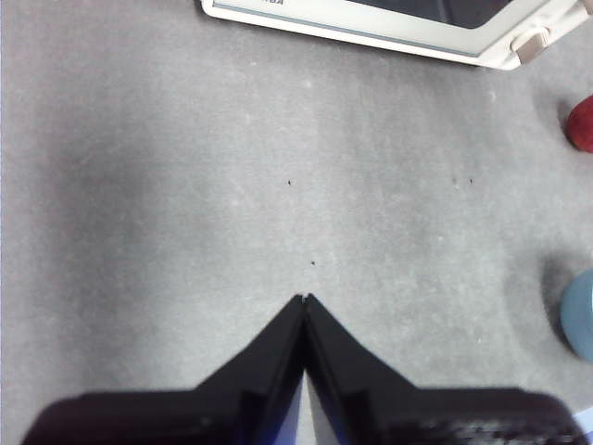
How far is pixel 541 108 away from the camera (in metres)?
0.547

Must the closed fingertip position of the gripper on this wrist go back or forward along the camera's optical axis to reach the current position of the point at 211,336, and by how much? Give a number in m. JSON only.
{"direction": "forward", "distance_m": 0.181}

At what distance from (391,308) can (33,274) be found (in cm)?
27.4

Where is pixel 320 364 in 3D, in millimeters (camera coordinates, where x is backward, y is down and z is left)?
(-92, 31, -4)

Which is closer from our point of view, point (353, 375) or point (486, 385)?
point (353, 375)

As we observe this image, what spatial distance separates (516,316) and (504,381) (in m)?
0.068

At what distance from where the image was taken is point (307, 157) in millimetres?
380

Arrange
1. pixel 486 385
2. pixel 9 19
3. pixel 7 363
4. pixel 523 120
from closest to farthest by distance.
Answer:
pixel 7 363 → pixel 9 19 → pixel 486 385 → pixel 523 120

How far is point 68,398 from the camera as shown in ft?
0.850

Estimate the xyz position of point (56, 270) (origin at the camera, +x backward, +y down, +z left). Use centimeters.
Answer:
(-27.5, 3.1, 16.1)

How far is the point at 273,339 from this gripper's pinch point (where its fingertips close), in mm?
26

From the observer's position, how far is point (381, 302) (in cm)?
37.1

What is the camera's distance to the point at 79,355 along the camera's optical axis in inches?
10.54

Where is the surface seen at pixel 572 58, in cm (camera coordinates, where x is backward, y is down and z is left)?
(-61.0, -23.8, -38.9)

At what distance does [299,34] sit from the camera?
414 mm

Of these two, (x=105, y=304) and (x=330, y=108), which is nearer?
(x=105, y=304)

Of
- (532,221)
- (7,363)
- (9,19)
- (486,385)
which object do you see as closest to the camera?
(7,363)

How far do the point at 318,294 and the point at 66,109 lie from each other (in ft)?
0.772

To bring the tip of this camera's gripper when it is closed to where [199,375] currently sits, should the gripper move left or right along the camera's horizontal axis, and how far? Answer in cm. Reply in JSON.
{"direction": "left", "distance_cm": 7.3}

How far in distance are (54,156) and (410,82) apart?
0.350m

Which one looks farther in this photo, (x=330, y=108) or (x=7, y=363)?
(x=330, y=108)

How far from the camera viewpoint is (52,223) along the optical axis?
28.1 centimetres

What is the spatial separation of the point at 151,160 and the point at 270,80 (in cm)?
13.6

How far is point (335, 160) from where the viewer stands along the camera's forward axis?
0.392m

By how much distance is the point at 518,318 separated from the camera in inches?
17.06

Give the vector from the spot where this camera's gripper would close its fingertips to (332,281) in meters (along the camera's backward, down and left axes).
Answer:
(-0.233, 0.020, -0.023)

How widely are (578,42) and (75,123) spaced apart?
69.2 centimetres
